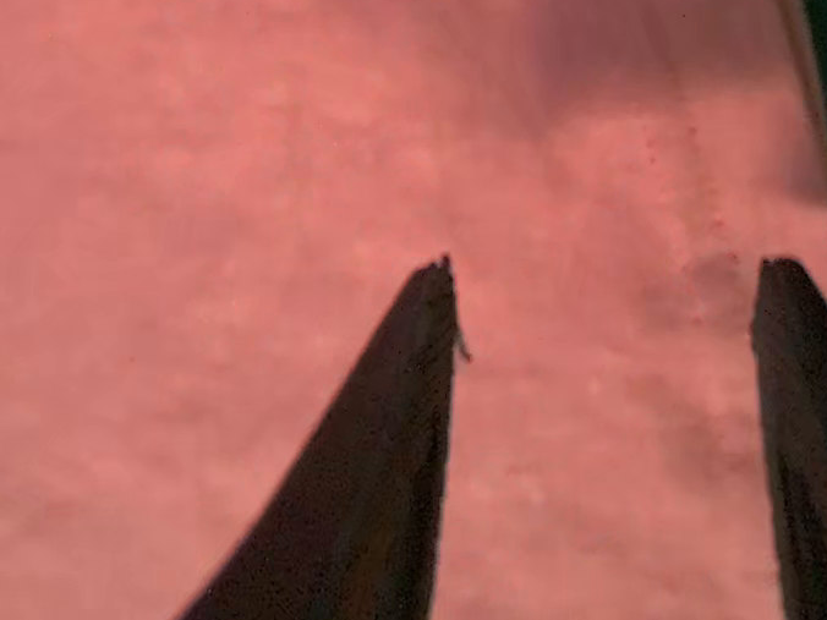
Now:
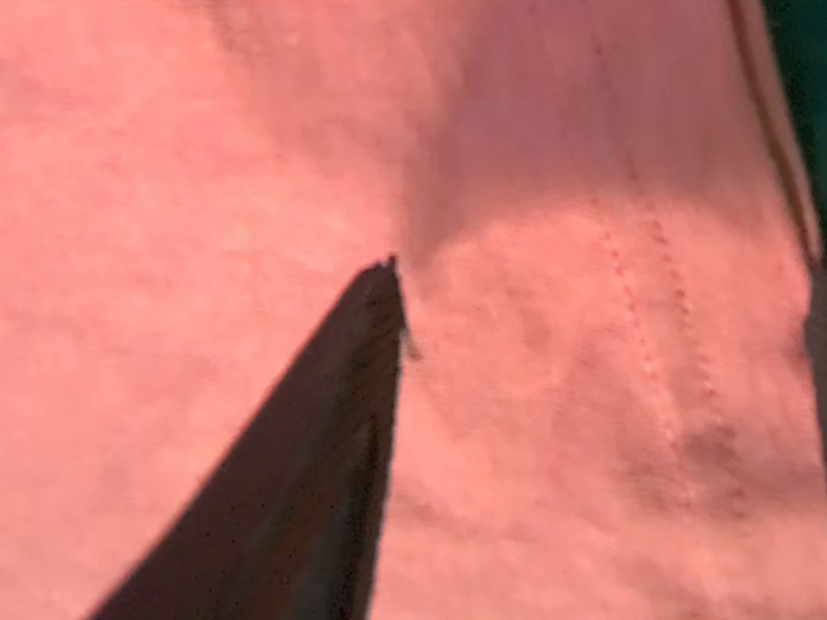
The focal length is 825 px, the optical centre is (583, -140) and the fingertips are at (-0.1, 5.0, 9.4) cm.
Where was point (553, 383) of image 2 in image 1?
[572, 222]
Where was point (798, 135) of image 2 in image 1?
out of view
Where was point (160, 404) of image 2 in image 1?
[196, 257]
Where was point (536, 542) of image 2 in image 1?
[549, 377]
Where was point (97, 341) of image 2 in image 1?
[134, 198]
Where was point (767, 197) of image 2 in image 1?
[775, 48]
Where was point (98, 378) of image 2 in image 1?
[134, 235]
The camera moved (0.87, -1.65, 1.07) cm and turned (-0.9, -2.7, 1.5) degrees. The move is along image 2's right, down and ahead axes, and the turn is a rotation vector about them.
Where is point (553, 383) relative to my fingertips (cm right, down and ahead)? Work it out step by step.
In image 1: (572, 222)
Lens distortion: small
Without the rotation = (572, 222) rotated by (0.9, 2.7, -1.5) degrees = (620, 207)
Disparity in y = 207 - 383 = -176 px
Pixels from centre = 207 - (-140) = 347 px
Depth = (focal length · move down - pixels from centre · move ahead) / disparity = (825 · (-1.65) - 347 · 1.07) / (-176) = (-1361.25 - 371.29) / (-176) = -1732.54 / (-176) = 9.8 cm
Right of the camera ≈ -0.4 cm
Down from the camera ≈ 5.9 cm
Offset = (right, down, depth) - fingertips = (-0.4, 5.9, 9.8) - (-0.1, 5.0, 9.4) = (-0.3, 0.9, 0.4) cm
Would the fingertips close on that exact spot? yes
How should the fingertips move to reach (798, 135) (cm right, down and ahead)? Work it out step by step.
In image 1: out of view, so can't triangulate
Depth by eye ≈ 9.5 cm
Right of the camera ≈ 2.5 cm
Down from the camera ≈ 3.0 cm
Offset = (right, down, depth) - fingertips = (2.5, 3.0, 9.5) - (-0.1, 5.0, 9.4) = (2.6, -2.0, 0.1) cm
Would the fingertips close on that exact spot? no
